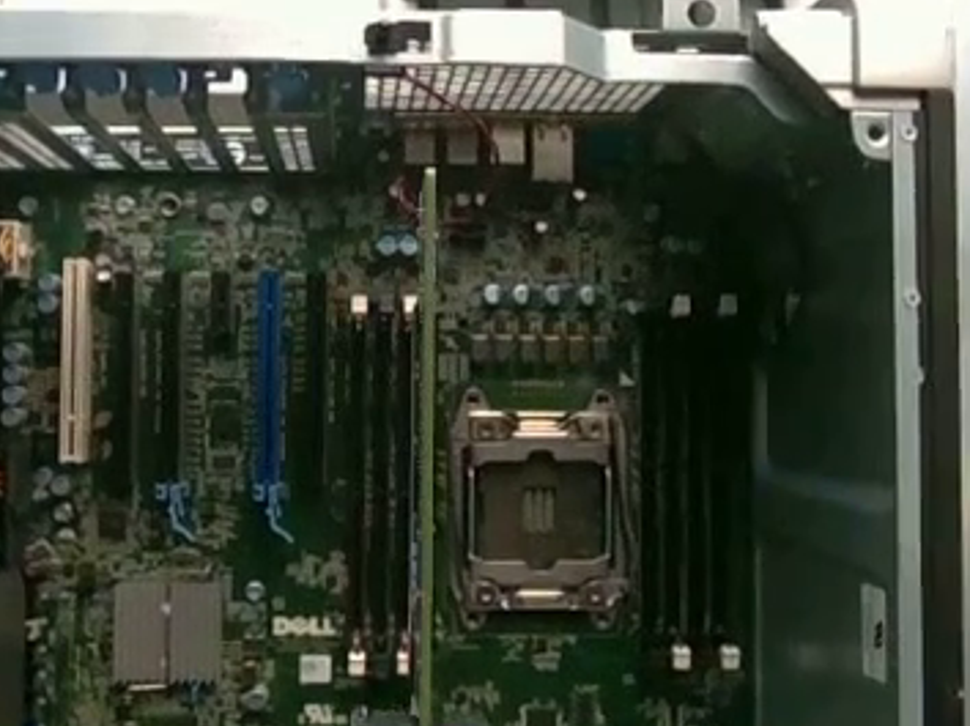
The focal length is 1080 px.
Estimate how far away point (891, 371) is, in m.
0.326
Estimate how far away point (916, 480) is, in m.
0.320
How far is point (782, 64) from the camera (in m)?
0.336
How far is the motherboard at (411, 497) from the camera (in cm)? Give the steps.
Actual size ≈ 31.4 cm
Edges: (15, 486), (746, 508)
Size in pixels = √((746 − 15)² + (508 − 486)²) = 731 px
Depth = focal length × actual size ÷ size in pixels = 1080 × 31.4 ÷ 731 = 46.4 cm
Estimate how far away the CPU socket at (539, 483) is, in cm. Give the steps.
Actual size ≈ 8.5 cm
Edges: (539, 412), (539, 612)
Size in pixels = 612 − 412 = 200 px
Depth = focal length × actual size ÷ size in pixels = 1080 × 8.5 ÷ 200 = 45.9 cm
